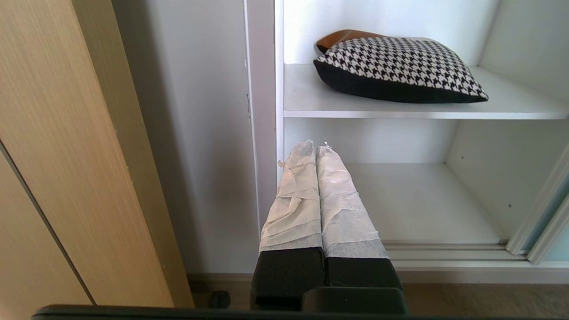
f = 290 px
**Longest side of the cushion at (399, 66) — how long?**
38.9 cm

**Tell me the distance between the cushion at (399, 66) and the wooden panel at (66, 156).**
69.1 cm

